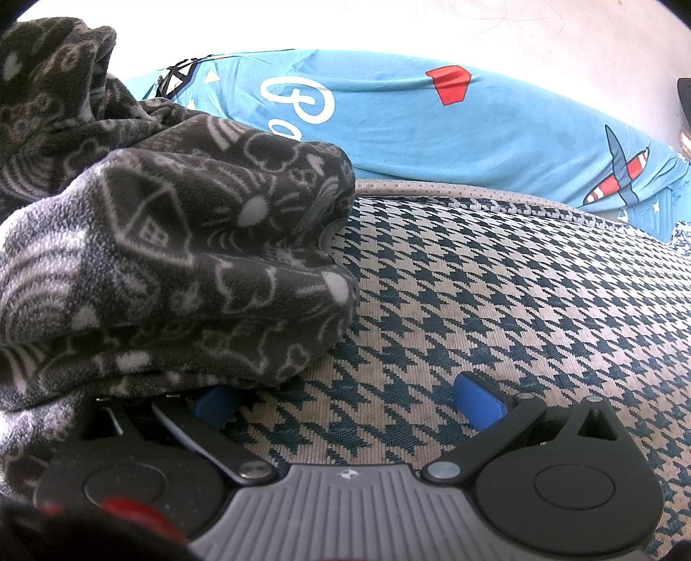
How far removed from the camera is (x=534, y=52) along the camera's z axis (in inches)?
11.21

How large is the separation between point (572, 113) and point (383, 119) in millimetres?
236

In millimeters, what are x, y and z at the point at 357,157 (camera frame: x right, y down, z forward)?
(7, -143, 303)

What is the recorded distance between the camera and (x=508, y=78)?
0.874ft

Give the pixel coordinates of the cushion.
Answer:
(496, 302)

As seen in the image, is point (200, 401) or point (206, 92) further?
point (206, 92)

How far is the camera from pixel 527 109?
273mm

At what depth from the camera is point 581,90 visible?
298mm

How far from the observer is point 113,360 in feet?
0.22

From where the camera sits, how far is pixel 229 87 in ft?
0.92

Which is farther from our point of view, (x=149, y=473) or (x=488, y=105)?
(x=488, y=105)

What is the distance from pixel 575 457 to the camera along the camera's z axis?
51mm

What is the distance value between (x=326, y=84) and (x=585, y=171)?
316mm

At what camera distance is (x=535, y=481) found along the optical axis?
47 millimetres

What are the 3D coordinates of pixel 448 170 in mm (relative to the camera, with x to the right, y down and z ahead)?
(102, -134, 302)

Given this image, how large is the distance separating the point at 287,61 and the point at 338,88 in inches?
2.73

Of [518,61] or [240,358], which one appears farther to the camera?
[518,61]

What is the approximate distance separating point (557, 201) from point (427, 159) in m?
0.17
